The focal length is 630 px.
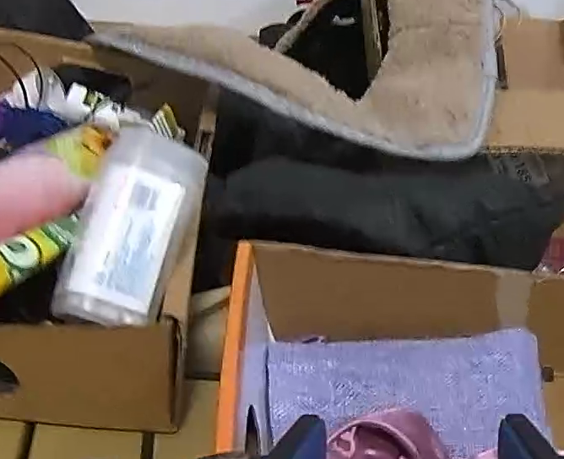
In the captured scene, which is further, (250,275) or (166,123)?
(166,123)

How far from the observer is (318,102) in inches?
15.28

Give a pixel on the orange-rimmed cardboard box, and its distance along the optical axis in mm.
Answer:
(240, 319), 252 mm

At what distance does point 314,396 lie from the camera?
27.1 cm

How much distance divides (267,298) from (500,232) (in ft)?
0.44

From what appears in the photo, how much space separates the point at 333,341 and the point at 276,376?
4.9cm

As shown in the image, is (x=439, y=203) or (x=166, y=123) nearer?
(x=439, y=203)

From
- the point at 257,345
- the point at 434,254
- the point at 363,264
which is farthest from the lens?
the point at 434,254

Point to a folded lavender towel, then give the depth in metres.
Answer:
(399, 378), 0.282 metres

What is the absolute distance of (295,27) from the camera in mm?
596

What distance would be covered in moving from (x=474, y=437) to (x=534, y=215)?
137 mm

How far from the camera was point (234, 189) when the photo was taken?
14.27 inches

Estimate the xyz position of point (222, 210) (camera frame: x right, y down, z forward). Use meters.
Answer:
(-0.034, -0.011, 0.359)

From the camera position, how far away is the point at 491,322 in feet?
1.06

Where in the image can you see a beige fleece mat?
[384,74]

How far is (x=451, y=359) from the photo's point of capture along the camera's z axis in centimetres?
29.6

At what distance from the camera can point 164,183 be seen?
0.26m

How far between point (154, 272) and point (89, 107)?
9.16 inches

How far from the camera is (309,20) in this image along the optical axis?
58.6cm

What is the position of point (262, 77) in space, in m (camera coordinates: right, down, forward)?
(-0.015, -0.097, 0.398)
